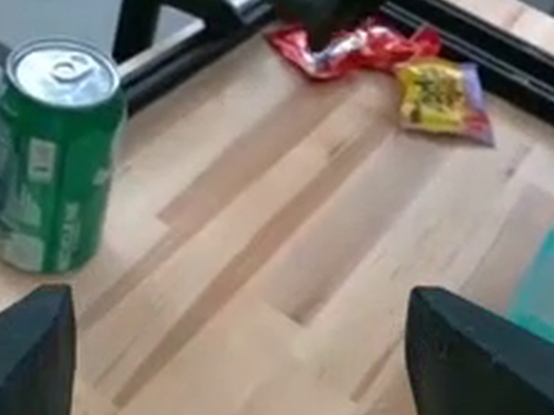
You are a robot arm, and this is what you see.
The estimated depth of the surface at (450, 68) from the camera is 666 mm.
The estimated depth of the surface at (103, 289) from the camera is 444 mm.
The estimated depth of the surface at (284, 336) from the camera is 458 mm.
The estimated depth of the surface at (100, 90) from the camera is 370 mm.
